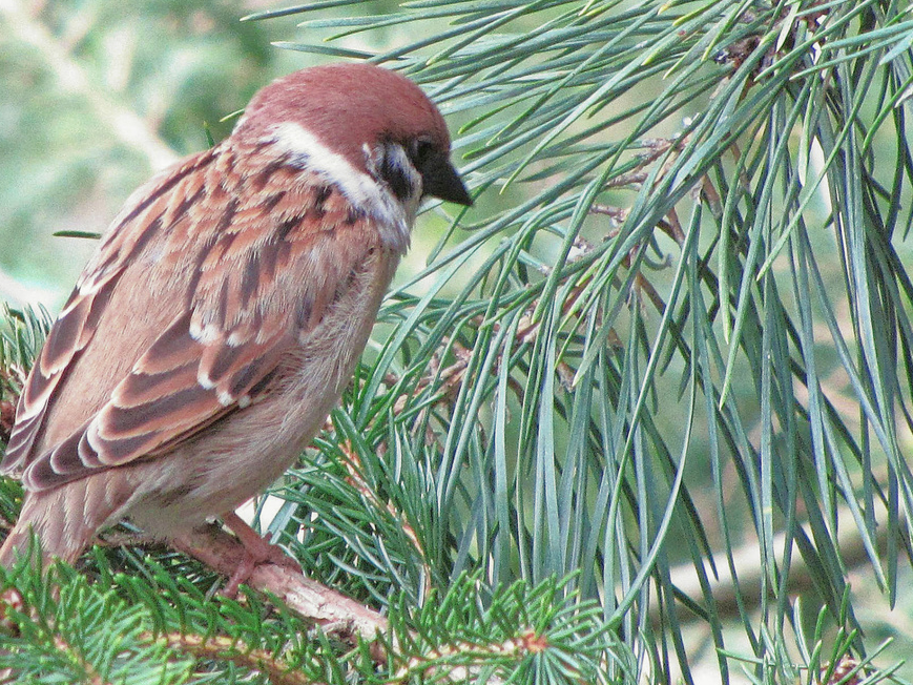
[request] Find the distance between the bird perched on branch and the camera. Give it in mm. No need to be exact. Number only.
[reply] 368
